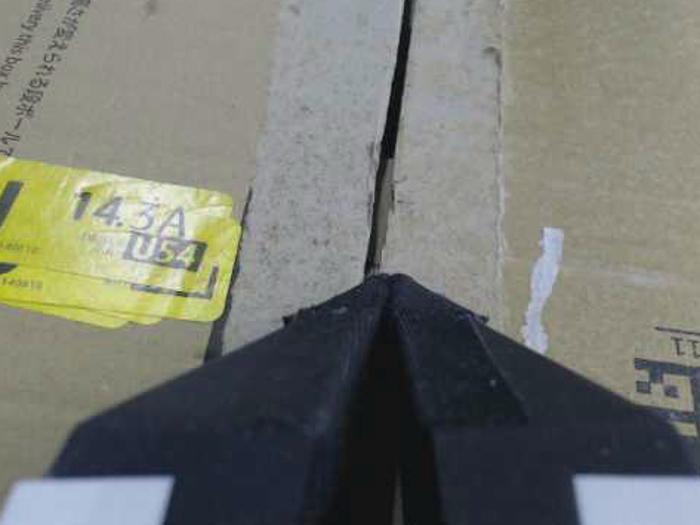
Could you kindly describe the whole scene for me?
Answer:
A black gripper points toward a brown cardboard surface with a dark gap running between two pale, worn strips. Yellow labels with black printing are on the left, and a torn white strip and some black printing are on the right. Some Japanese and English text is printed near the top left.
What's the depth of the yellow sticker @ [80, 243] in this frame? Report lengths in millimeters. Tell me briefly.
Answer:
Roughly 188 millimeters.
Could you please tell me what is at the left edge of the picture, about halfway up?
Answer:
Overlapping yellow stickers
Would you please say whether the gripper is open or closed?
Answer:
The gripper looks closed, with its black fingertips meeting.
